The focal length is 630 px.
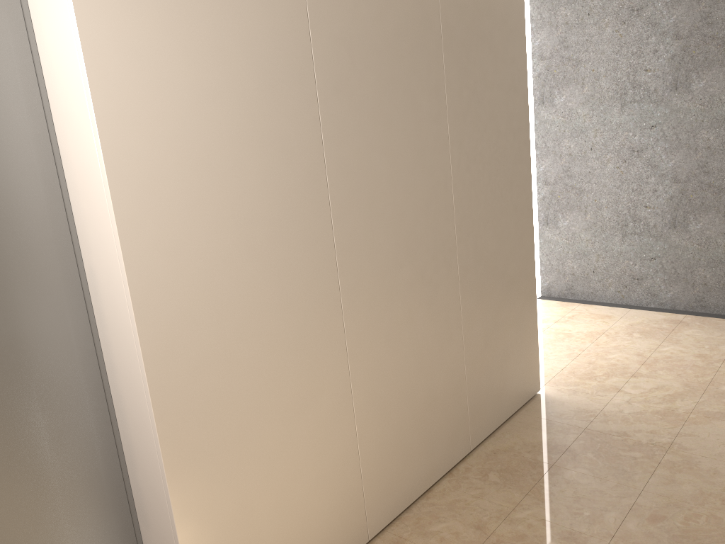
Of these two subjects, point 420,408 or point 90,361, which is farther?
point 420,408

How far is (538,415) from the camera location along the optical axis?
11.2 feet

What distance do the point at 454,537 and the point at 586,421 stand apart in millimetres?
1164

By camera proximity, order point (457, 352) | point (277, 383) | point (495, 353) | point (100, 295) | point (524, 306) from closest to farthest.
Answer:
1. point (100, 295)
2. point (277, 383)
3. point (457, 352)
4. point (495, 353)
5. point (524, 306)

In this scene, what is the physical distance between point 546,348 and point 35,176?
11.5ft

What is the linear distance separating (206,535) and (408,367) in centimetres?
108

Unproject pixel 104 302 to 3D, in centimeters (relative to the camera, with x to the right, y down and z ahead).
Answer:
(-72, 9, 176)

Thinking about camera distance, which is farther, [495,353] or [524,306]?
[524,306]

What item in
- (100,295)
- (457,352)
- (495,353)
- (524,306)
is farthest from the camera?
(524,306)

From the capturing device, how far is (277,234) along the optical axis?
2035 millimetres

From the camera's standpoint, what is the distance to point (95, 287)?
5.80ft

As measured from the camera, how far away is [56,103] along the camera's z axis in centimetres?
165

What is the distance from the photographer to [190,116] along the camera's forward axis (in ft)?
5.76

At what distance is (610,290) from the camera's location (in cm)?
513

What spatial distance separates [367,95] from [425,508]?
5.72 ft

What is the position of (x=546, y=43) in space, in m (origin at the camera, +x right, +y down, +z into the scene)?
(1.46, -1.81, 4.97)

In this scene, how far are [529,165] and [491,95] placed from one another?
538 millimetres

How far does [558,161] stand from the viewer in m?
5.15

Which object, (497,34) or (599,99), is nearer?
(497,34)

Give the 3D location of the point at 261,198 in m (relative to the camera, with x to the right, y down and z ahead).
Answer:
(-0.32, -0.23, 1.97)

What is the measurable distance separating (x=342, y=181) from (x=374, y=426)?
98 centimetres

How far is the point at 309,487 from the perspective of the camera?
2.24m

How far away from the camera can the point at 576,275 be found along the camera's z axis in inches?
208
